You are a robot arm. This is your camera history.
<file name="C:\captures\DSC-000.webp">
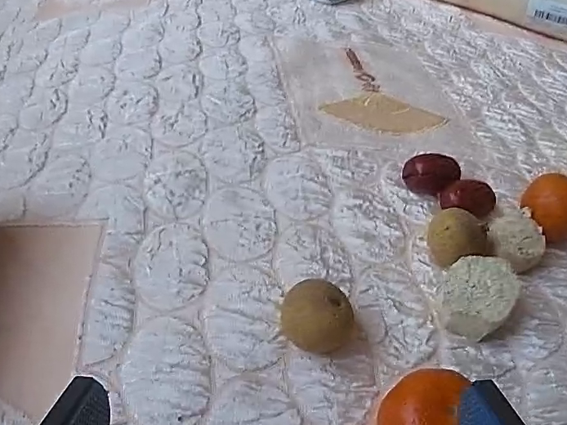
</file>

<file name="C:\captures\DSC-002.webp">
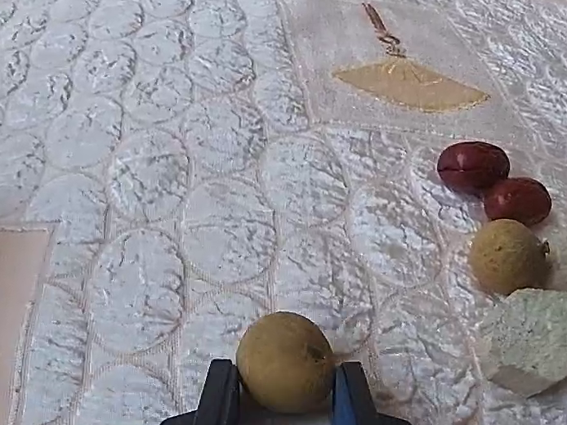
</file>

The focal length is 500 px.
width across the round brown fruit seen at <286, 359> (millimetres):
24
